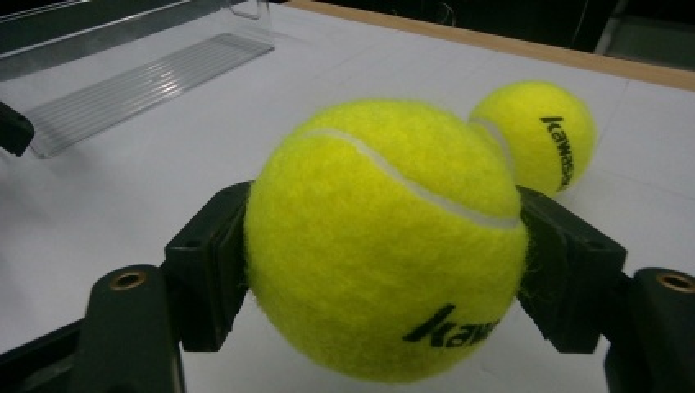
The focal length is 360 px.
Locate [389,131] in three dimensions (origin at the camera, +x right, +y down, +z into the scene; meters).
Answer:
(0.007, -0.010, 0.056)

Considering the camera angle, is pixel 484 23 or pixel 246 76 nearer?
pixel 246 76

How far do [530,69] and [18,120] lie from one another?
39.2 centimetres

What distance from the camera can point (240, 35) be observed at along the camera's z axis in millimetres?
358

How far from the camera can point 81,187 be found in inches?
9.35

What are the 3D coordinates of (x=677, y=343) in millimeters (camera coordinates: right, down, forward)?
(46, 20, 49)

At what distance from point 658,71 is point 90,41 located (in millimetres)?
509

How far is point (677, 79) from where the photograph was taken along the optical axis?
13.26 inches

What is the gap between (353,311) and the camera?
0.05 metres

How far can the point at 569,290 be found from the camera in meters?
0.07

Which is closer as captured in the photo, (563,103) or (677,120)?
(563,103)

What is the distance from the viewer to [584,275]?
0.218 ft

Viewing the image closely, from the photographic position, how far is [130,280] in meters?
0.07

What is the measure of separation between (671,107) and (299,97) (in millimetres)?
304

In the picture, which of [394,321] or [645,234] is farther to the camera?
[645,234]

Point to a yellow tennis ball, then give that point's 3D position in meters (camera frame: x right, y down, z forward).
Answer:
(386,238), at (0.006, 0.006, 0.050)

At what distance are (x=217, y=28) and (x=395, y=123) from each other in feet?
1.11

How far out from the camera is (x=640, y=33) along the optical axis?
1.21 meters
